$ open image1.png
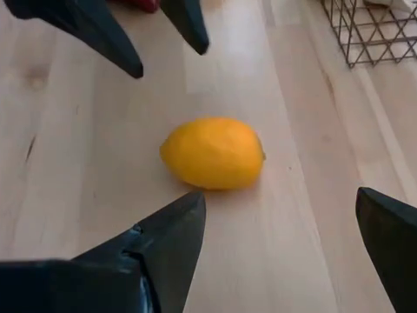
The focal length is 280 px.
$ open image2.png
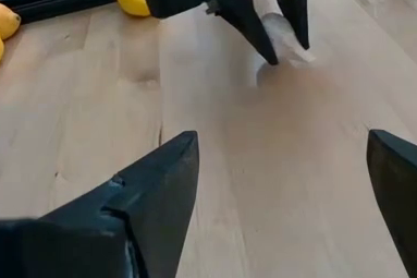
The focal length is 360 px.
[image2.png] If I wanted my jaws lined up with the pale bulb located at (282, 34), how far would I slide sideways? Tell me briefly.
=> Roughly 2.2 centimetres right.
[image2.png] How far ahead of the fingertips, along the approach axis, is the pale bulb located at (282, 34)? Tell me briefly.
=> Roughly 23.5 centimetres.
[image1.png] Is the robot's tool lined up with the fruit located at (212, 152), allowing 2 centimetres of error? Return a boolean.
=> False
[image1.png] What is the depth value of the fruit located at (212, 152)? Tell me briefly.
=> The depth is 19.7 centimetres.
